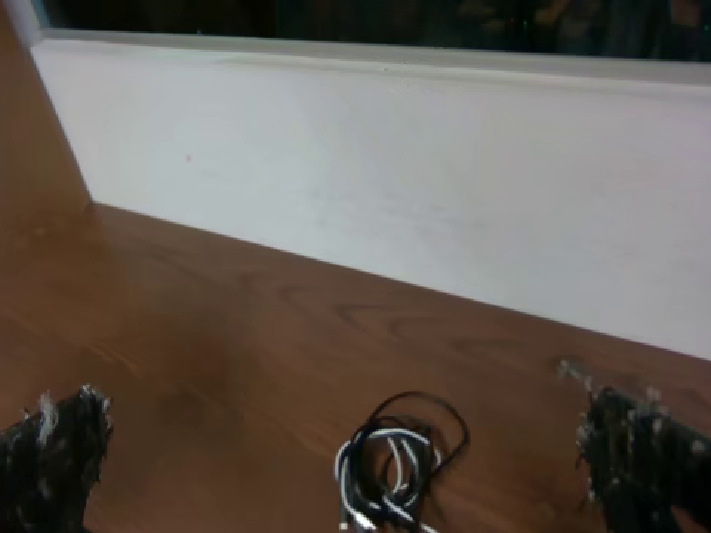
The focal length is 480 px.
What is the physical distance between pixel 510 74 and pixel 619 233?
0.253m

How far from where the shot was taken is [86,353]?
74.3cm

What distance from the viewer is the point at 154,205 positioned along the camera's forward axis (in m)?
1.032

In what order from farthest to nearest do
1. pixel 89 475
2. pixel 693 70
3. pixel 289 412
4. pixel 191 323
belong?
pixel 191 323
pixel 289 412
pixel 693 70
pixel 89 475

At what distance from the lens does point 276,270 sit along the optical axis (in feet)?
2.931

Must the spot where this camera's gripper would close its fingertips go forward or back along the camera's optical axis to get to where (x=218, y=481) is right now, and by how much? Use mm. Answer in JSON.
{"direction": "forward", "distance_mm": 477}

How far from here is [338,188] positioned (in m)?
0.795

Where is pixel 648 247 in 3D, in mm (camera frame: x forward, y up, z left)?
(638, 24, -380)

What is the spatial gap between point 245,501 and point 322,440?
0.116m

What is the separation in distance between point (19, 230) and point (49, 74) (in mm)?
331

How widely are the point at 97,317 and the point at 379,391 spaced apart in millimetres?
506

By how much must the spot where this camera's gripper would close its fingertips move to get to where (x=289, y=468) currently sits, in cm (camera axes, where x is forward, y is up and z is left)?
(48.8, -21.2, 7.7)

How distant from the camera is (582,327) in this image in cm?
74.9

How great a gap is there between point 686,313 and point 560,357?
0.172 metres

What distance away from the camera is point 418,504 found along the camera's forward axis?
0.536 m

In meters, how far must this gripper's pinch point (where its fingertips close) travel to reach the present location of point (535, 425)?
0.599

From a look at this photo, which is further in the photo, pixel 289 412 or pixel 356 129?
pixel 356 129

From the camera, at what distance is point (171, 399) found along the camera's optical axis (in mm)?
671

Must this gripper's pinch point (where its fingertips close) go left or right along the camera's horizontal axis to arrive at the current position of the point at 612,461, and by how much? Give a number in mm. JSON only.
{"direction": "right", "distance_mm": 50}

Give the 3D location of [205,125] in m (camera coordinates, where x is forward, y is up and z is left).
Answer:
(0.838, 0.251, 0.267)

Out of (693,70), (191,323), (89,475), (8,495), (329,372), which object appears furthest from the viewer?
(191,323)

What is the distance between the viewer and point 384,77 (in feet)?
2.135

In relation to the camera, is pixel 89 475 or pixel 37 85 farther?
pixel 37 85

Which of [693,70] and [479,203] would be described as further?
[479,203]

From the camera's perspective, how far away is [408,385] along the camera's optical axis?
677 mm

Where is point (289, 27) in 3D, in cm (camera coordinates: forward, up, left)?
(70.2, 35.3, 9.8)

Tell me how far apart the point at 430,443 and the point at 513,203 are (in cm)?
34.3
